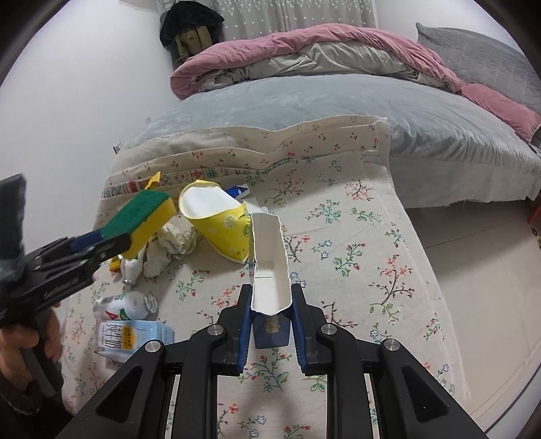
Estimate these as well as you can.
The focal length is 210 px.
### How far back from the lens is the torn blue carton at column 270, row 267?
Looks like 12.7 centimetres.

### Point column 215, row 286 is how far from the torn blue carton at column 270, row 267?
Best guess: 14.2 centimetres.

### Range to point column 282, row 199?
Its depth is about 31.8 centimetres.

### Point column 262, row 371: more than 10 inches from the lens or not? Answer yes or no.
no

